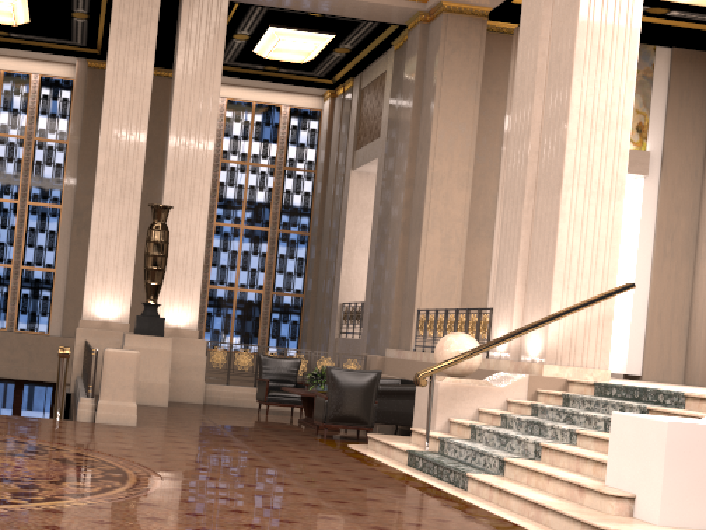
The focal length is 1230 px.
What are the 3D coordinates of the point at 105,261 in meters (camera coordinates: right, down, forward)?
(-3.70, -0.05, 18.27)

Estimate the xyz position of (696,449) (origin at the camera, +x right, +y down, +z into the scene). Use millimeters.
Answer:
(2171, 1173, 7979)

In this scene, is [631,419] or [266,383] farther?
[266,383]

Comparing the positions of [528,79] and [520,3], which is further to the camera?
[520,3]

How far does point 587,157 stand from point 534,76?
60.2 inches

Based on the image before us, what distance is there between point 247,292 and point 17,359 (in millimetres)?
5055

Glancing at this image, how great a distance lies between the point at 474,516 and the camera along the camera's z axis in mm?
8551

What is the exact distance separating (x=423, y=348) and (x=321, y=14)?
5.91m

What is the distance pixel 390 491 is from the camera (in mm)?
9531

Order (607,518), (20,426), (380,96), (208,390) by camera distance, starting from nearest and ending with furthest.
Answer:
(607,518) → (20,426) → (208,390) → (380,96)

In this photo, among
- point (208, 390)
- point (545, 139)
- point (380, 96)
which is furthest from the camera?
point (380, 96)

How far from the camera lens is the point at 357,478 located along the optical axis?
33.4ft

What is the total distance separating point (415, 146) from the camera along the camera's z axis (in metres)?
19.4

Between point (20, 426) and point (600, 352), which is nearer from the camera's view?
point (20, 426)

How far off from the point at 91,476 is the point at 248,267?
1764cm

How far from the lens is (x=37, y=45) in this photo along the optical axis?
80.5 ft

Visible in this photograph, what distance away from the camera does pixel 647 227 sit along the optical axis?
20313 millimetres

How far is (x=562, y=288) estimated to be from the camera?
13.0m

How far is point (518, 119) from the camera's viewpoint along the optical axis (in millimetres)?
14540

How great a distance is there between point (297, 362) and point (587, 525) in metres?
10.3

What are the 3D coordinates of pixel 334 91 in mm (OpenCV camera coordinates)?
(-415, -3605, 26045)

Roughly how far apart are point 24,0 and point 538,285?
11.8 m

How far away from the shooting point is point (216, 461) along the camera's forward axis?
10.3m
